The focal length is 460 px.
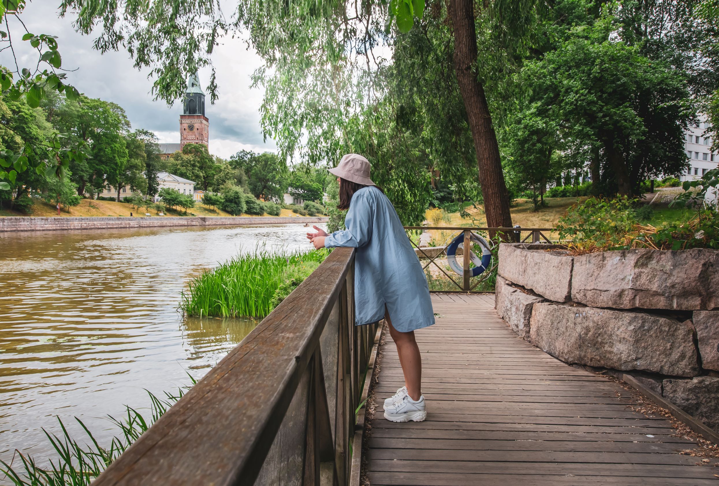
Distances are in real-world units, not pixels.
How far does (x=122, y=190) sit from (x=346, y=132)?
63.7 metres

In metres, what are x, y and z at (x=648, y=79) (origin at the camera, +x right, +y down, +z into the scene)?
(13.45, -7.61, 21.59)

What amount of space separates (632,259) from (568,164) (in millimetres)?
25635

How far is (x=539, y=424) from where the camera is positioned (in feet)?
9.39

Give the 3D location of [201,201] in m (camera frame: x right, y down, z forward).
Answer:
(-23.09, -6.06, 68.00)

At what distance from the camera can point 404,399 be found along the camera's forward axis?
282 cm

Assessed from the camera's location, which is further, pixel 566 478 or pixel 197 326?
pixel 197 326

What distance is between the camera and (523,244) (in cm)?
585

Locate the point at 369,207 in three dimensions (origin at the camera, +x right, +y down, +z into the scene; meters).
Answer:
(0.05, -0.19, 2.51)

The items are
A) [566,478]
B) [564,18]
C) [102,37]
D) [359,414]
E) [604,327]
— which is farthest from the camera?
[564,18]

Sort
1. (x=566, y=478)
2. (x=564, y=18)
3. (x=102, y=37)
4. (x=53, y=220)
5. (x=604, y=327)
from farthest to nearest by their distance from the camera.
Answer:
(x=53, y=220) > (x=564, y=18) > (x=102, y=37) > (x=604, y=327) > (x=566, y=478)

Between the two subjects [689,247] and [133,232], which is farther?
[133,232]

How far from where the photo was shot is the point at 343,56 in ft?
28.5

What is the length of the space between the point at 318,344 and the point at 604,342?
3.22 metres

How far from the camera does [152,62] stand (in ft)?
27.6

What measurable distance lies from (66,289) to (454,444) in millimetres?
13267

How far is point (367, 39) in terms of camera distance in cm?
907

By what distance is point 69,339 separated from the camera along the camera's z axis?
8.15 metres

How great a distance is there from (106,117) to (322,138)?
48889 millimetres

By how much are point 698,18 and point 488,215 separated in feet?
76.0

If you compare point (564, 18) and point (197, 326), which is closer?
point (197, 326)

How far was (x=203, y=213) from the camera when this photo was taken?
203ft

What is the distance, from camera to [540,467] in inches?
92.7
